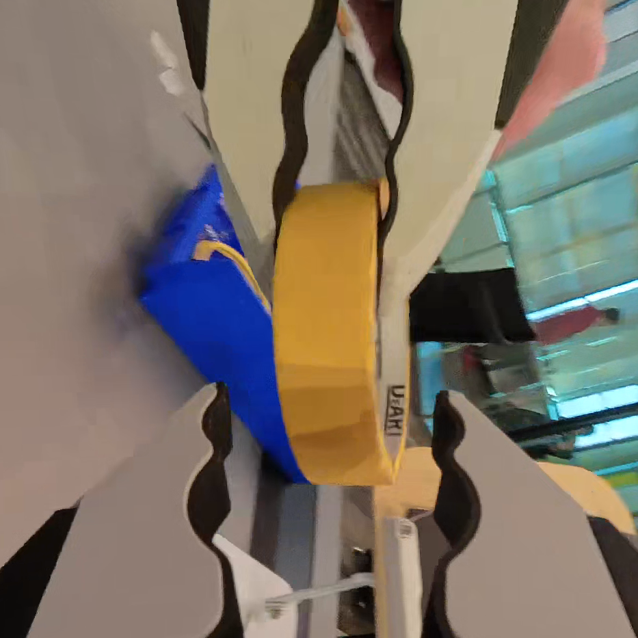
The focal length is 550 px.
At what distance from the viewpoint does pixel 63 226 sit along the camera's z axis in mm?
432

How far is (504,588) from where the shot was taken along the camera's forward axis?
71 mm

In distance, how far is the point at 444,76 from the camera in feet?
0.48

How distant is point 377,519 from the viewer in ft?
1.22

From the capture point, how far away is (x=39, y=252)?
0.40 m

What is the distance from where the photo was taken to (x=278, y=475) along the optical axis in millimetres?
576

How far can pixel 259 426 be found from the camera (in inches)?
21.33
